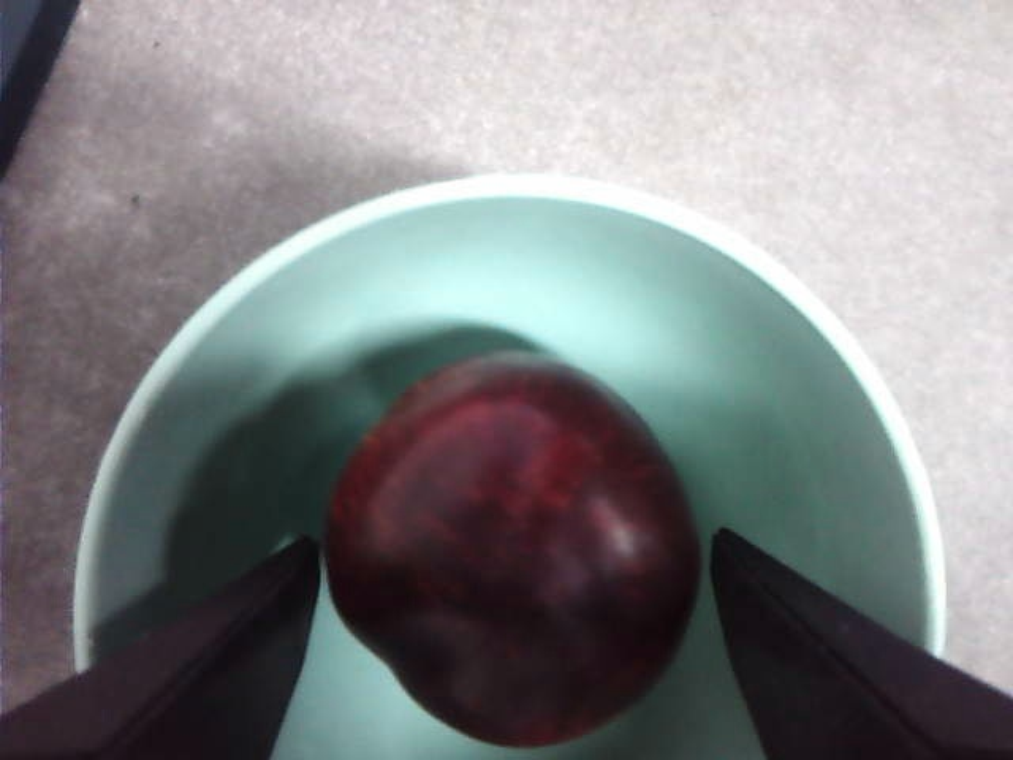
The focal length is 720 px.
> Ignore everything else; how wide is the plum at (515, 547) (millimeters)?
57 mm
